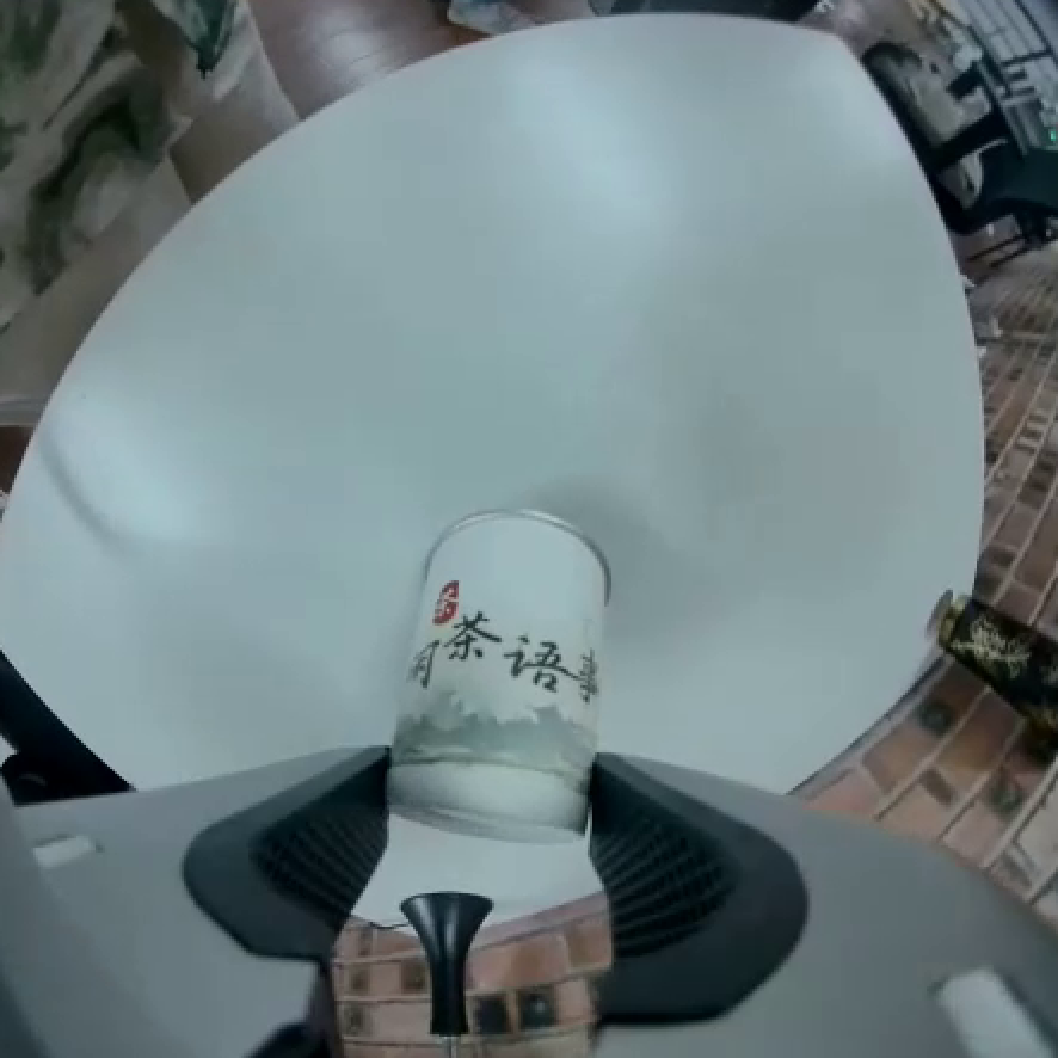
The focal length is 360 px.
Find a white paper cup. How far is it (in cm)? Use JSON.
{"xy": [493, 748], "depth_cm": 8.5}
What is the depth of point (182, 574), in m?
0.137
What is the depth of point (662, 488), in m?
0.146
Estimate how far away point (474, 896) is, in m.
0.286
